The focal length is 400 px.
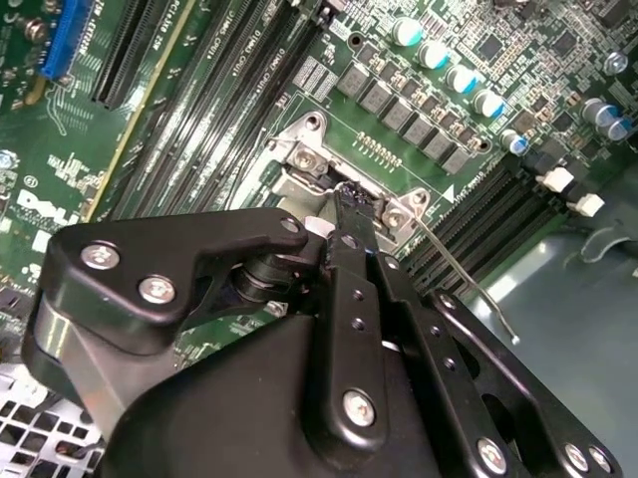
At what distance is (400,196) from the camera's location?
0.168 m

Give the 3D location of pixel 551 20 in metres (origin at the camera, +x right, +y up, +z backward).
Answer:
(0.081, 0.075, -0.135)

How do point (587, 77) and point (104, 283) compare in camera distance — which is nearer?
point (104, 283)

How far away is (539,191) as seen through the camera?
0.506 ft

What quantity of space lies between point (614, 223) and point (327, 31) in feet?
0.449

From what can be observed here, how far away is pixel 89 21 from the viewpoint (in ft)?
0.435

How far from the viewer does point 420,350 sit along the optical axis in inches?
3.44

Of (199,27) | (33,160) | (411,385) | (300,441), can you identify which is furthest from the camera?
(33,160)

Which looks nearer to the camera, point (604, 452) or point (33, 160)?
point (604, 452)

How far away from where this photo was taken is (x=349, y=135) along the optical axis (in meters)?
0.155

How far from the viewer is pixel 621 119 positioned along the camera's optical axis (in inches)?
5.75

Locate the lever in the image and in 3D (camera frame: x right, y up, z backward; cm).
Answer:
[469, 279], at (7.1, -2.0, -18.6)

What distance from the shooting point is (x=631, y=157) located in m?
0.163

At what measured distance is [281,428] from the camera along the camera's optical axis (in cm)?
6.2

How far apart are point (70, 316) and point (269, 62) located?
0.108 m

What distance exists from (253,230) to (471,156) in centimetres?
10.3

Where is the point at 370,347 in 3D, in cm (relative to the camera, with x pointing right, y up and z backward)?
(1.1, -2.2, -7.9)

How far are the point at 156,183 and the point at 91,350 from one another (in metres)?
0.109
